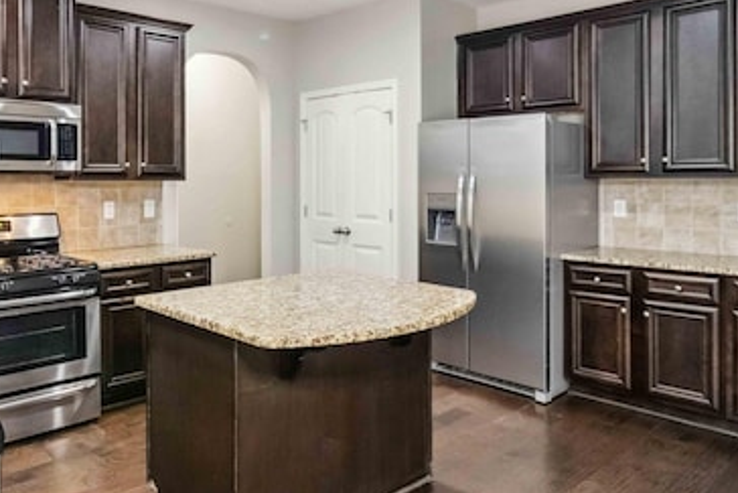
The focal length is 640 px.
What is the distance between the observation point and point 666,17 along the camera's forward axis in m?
4.11

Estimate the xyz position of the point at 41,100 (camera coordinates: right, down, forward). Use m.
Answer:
(-1.90, -0.84, 3.38)

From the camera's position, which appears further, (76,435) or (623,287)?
(623,287)

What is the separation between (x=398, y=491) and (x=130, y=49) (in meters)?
2.99

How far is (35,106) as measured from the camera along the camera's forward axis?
335 cm

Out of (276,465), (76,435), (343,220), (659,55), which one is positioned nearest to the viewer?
(276,465)

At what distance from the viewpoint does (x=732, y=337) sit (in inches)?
153

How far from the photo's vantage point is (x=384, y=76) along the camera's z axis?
16.1 ft

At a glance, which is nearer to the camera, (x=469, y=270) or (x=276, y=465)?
(x=276, y=465)

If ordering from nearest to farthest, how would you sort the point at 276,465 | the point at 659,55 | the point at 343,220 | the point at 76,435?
the point at 276,465 → the point at 76,435 → the point at 659,55 → the point at 343,220

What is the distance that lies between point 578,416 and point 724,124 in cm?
188

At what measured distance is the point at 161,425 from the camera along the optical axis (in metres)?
2.57

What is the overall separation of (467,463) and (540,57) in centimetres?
279

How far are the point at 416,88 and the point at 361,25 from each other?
781 millimetres

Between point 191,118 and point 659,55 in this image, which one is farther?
point 191,118

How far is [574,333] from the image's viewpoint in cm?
441

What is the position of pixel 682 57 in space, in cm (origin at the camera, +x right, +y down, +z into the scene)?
(183, -114, 408)

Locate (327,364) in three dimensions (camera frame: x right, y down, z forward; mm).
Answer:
(-174, 448, 2524)

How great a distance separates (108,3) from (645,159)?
3.66m

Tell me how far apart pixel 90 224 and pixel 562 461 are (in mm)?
3110

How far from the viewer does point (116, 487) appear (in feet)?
9.36

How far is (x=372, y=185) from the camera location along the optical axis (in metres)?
5.09

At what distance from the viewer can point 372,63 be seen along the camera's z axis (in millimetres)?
4973
